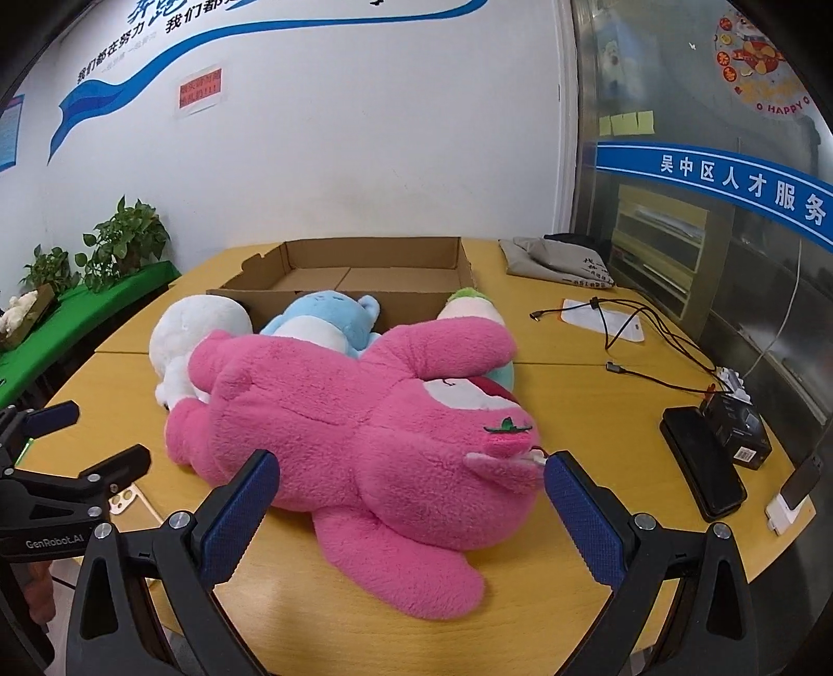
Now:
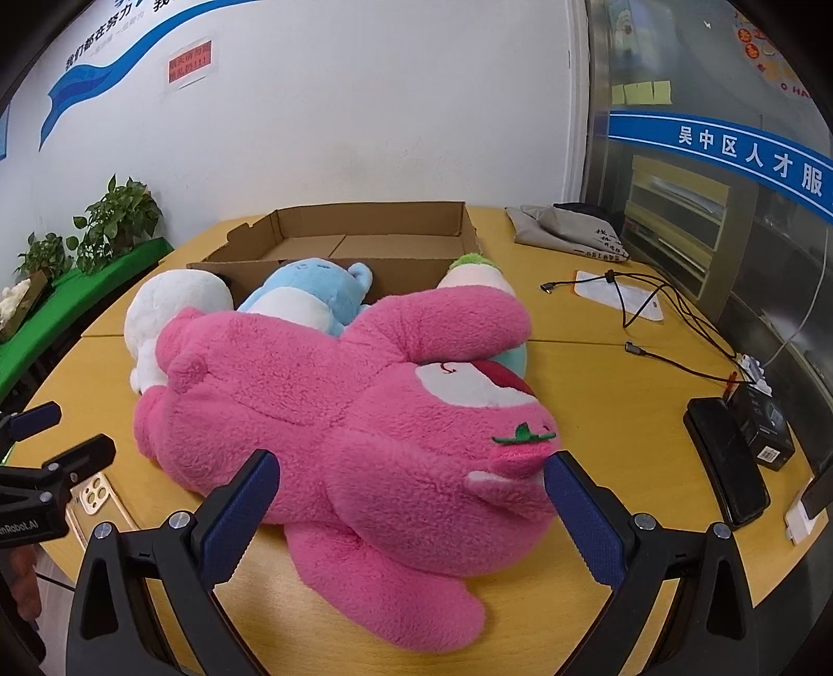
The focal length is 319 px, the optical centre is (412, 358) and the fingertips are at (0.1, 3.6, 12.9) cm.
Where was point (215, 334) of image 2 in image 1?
[258, 352]
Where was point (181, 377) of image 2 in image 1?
[230, 387]
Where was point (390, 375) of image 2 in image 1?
[403, 387]
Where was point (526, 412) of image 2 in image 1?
[510, 412]
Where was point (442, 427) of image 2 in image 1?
[446, 423]
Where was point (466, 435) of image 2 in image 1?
[464, 429]
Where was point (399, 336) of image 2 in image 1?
[409, 357]
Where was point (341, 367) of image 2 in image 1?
[365, 381]
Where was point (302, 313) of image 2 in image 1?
[323, 339]
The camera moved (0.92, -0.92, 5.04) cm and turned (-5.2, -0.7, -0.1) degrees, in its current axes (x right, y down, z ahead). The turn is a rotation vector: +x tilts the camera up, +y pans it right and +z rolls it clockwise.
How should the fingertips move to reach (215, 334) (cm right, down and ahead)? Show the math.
In image 1: (258, 352)
Lens distortion: too large to triangulate
Depth ≈ 17.0 cm
Right of the camera ≈ -12.2 cm
Down from the camera ≈ -1.5 cm
From the fingertips = (right, down, depth) - fingertips = (-12.2, -1.5, 17.0) - (0.1, 3.6, 12.9) = (-12.3, -5.1, 4.1) cm
Is that point where the fingertips would close? no
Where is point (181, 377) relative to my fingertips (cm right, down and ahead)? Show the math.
In image 1: (230, 387)
Lens distortion: too large to triangulate
Depth ≈ 15.1 cm
Right of the camera ≈ -13.5 cm
Down from the camera ≈ 1.2 cm
From the fingertips = (right, down, depth) - fingertips = (-13.5, 1.2, 15.1) - (0.1, 3.6, 12.9) = (-13.6, -2.4, 2.2) cm
Is that point where the fingertips would close? no
